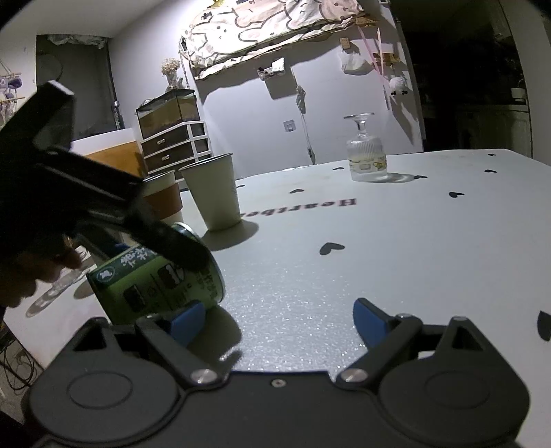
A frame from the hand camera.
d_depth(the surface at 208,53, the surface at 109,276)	91.0 centimetres.
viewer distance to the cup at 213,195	33.9 centimetres.
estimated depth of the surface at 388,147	110.7 centimetres.
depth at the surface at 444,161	46.0 centimetres.
